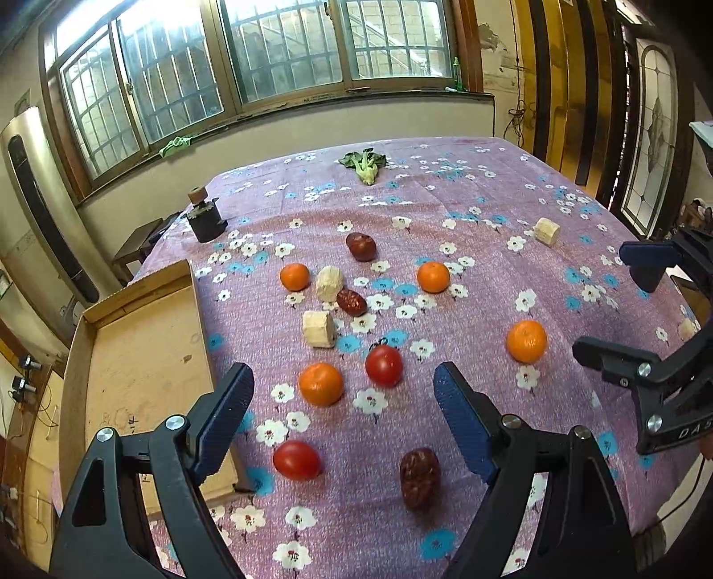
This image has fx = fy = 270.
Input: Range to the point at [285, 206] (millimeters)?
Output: ~470 millimeters
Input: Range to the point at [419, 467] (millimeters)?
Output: ~139 millimeters
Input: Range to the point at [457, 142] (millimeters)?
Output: ~641 millimeters
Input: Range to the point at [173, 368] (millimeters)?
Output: ~240 millimeters
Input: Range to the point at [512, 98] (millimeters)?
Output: ~1020 millimeters
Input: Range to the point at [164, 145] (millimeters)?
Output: ~1232 millimeters
